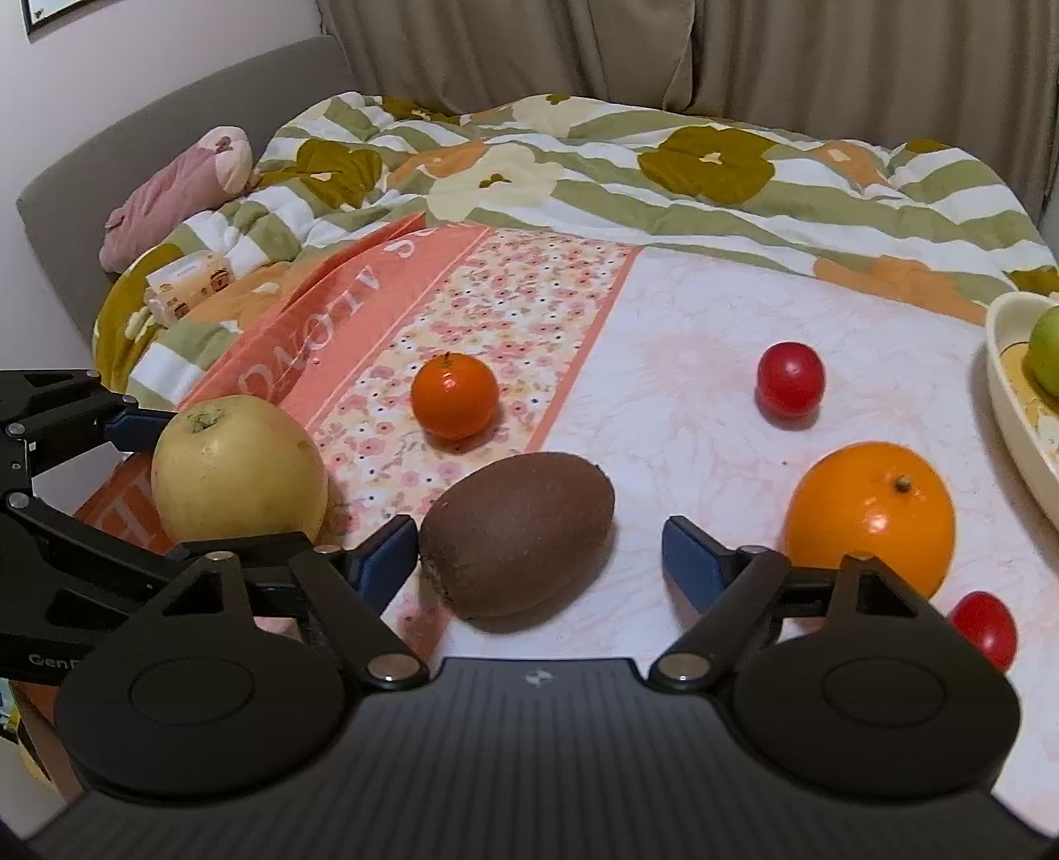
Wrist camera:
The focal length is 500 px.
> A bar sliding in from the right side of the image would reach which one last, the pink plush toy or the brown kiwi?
the pink plush toy
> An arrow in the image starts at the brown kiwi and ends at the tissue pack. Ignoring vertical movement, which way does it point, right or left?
left
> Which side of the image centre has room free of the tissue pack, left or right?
right
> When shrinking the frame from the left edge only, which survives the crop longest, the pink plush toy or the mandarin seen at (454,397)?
the mandarin
